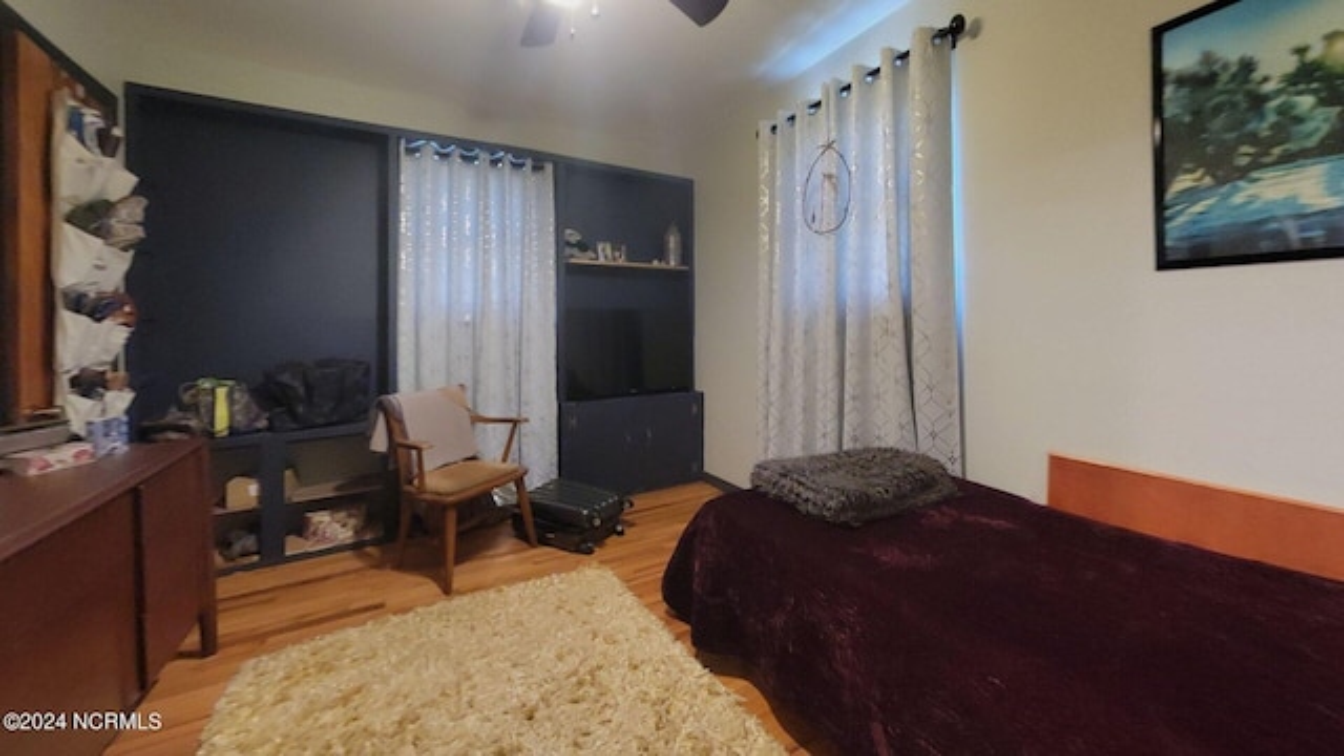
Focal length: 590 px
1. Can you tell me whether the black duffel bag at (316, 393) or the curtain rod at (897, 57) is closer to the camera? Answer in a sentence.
In the depth comparison of the black duffel bag at (316, 393) and the curtain rod at (897, 57), the closer one is the curtain rod.
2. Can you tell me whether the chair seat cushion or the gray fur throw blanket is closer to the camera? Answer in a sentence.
In the depth comparison of the chair seat cushion and the gray fur throw blanket, the closer one is the gray fur throw blanket.
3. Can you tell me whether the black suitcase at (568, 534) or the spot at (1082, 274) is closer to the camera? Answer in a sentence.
In the depth comparison of the black suitcase at (568, 534) and the spot at (1082, 274), the closer one is the spot at (1082, 274).
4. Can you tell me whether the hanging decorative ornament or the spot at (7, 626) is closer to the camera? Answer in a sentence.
In the depth comparison of the hanging decorative ornament and the spot at (7, 626), the closer one is the spot at (7, 626).
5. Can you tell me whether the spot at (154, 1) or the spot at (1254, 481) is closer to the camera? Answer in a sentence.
In the depth comparison of the spot at (154, 1) and the spot at (1254, 481), the closer one is the spot at (1254, 481).
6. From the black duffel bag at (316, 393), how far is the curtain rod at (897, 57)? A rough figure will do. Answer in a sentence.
The black duffel bag at (316, 393) and the curtain rod at (897, 57) are 9 ft apart.
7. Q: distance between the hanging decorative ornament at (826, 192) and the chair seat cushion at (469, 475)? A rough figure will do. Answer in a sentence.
Going straight from the hanging decorative ornament at (826, 192) to the chair seat cushion at (469, 475) covers 6 ft.
